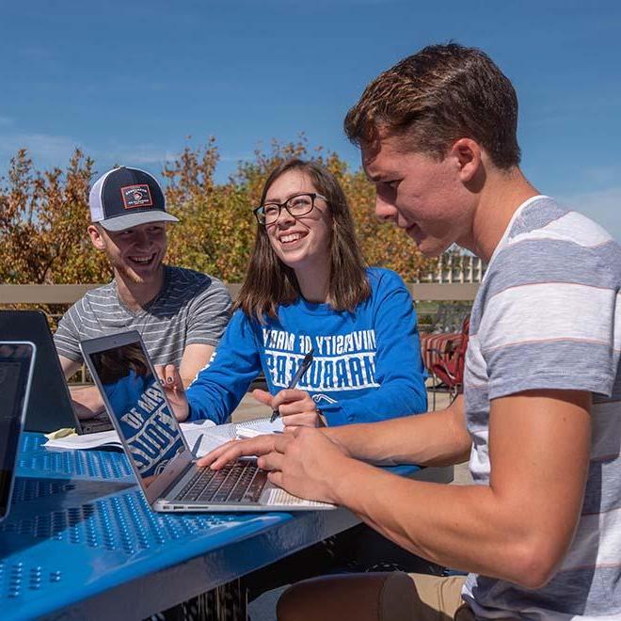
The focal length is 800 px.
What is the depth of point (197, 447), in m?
1.888
